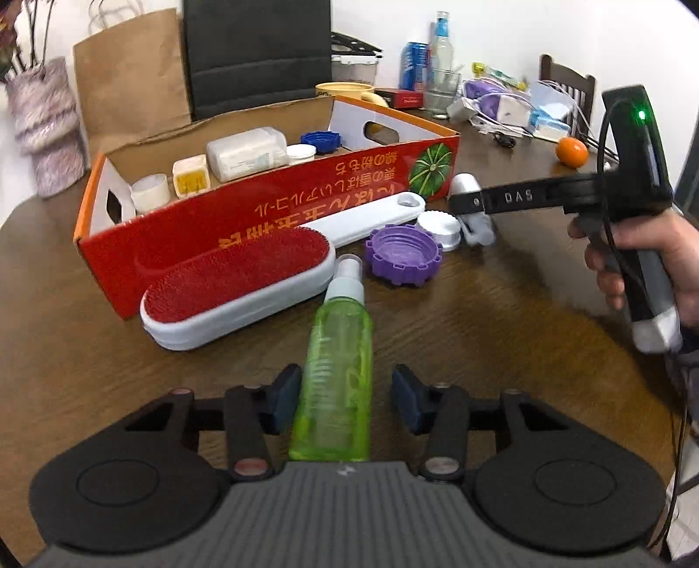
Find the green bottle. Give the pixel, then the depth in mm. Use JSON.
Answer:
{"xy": [339, 367], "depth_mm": 133}

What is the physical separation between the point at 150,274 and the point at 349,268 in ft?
0.430

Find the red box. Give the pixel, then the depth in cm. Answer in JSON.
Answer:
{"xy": [271, 209], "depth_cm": 21.5}

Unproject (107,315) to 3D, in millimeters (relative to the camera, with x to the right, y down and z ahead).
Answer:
(-182, 18, 197)

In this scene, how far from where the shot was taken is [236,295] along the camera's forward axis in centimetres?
17.8

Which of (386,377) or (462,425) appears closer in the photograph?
(462,425)

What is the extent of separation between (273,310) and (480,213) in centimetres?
17.4

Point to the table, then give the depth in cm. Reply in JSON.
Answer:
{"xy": [481, 314], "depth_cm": 20.8}

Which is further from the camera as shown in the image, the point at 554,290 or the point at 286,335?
the point at 554,290

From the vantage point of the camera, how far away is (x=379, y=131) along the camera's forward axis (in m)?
0.384

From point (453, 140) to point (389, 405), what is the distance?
0.248 metres

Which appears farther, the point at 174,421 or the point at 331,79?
the point at 331,79

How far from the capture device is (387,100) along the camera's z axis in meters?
0.623

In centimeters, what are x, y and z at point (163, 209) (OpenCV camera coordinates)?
(-10.9, -4.8, 16.7)

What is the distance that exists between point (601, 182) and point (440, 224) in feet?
0.447

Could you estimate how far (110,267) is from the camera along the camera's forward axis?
16.4 centimetres

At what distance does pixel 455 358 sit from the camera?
7.21 inches

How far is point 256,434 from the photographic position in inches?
2.88

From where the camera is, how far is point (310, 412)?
119 millimetres

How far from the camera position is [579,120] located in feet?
3.027
